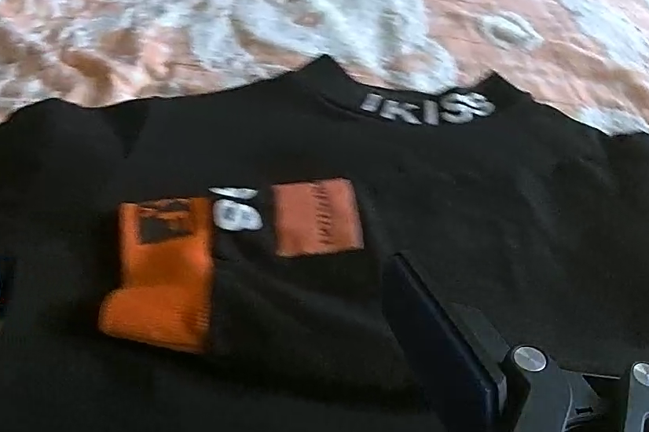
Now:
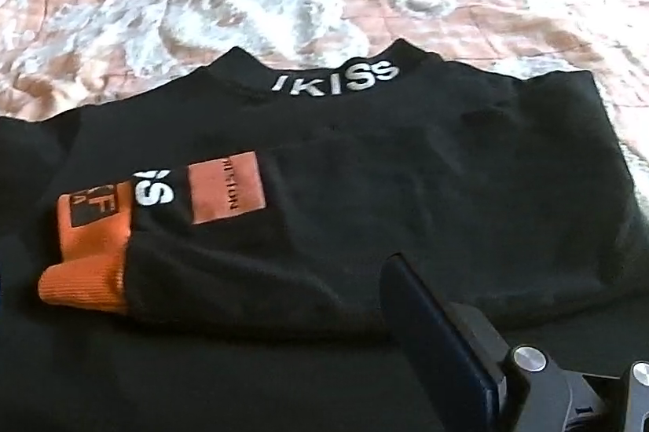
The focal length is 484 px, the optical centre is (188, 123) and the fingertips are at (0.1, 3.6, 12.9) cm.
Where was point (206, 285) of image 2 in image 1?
[293, 332]
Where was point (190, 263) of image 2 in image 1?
[275, 304]
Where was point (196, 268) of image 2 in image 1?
[282, 310]
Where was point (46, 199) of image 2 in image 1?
[103, 204]
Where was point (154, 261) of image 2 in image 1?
[238, 299]
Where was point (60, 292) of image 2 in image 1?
[127, 325]
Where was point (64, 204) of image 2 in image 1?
[129, 216]
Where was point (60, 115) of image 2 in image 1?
[120, 105]
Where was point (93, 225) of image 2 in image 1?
[164, 246]
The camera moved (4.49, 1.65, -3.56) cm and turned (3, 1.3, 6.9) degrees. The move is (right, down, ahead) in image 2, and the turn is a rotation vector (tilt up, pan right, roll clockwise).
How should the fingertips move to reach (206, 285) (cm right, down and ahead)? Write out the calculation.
Same point in image 1: (293, 332)
Lens distortion: too large to triangulate
Estimated depth ≈ 21.8 cm
Right of the camera ≈ 0.8 cm
Down from the camera ≈ 7.6 cm
From the fingertips = (right, down, depth) − fingertips = (0.8, 7.6, 21.8) − (0.1, 3.6, 12.9) = (0.7, 4.0, 8.9) cm
Between the fingers? no
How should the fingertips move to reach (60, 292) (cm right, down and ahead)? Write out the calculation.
Same point in image 1: (127, 325)
Lens distortion: too large to triangulate
Estimated depth ≈ 23.1 cm
Right of the camera ≈ -6.6 cm
Down from the camera ≈ 8.7 cm
From the fingertips = (right, down, depth) − fingertips = (-6.6, 8.7, 23.1) − (0.1, 3.6, 12.9) = (-6.7, 5.1, 10.2) cm
Between the fingers? no
